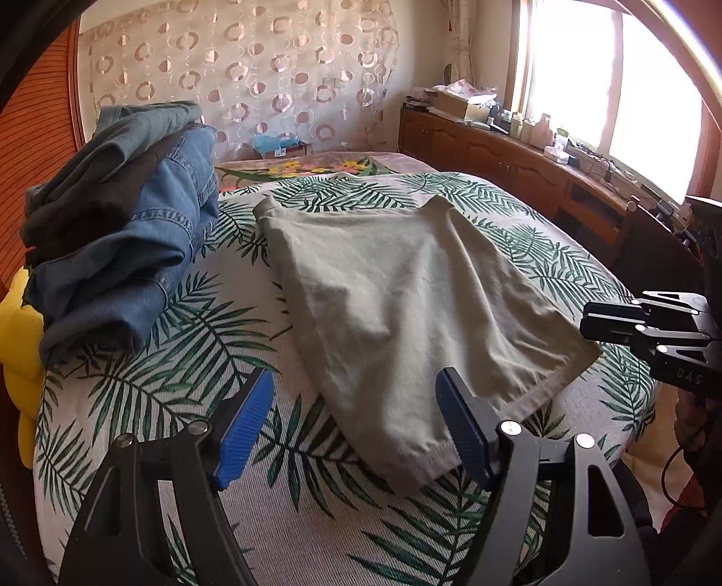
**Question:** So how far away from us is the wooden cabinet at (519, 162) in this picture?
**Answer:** 113.5 cm

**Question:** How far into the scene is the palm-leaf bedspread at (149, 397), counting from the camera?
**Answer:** 14.4 cm

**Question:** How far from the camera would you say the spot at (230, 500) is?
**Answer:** 10.9 cm

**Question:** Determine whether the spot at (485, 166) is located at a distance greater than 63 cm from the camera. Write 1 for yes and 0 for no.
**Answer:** 1

